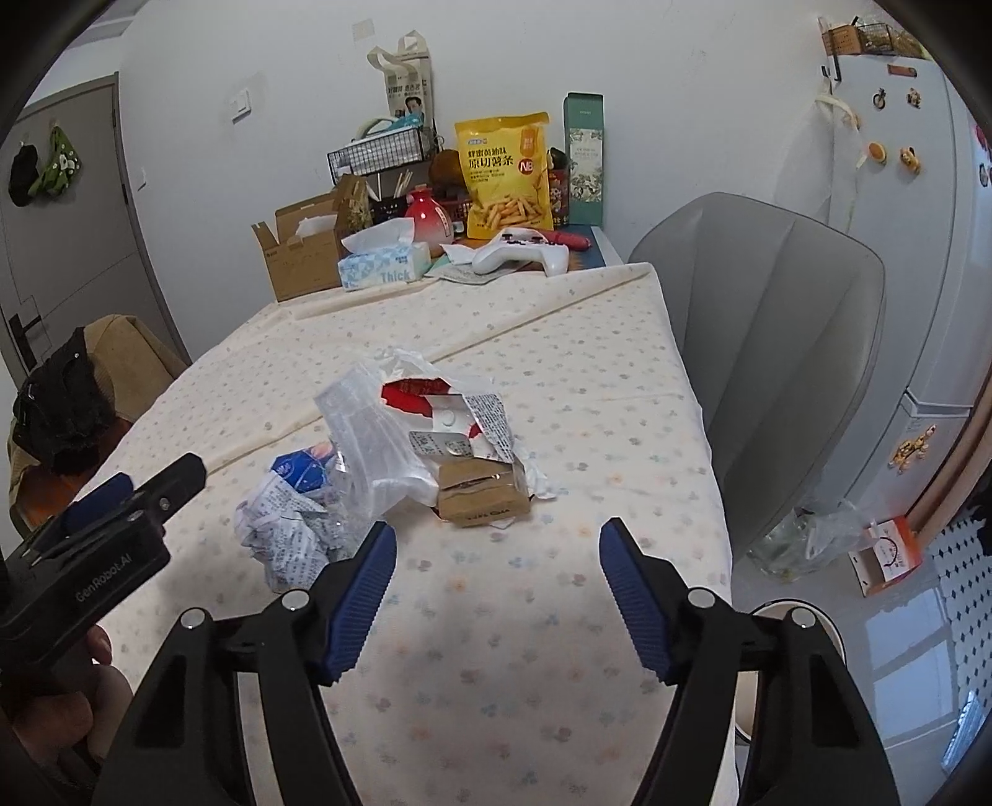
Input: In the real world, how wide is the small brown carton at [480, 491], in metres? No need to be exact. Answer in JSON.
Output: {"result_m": 0.05}
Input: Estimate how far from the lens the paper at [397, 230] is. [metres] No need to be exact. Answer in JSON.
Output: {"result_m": 0.56}
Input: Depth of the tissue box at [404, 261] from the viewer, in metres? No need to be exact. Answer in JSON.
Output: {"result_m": 0.55}
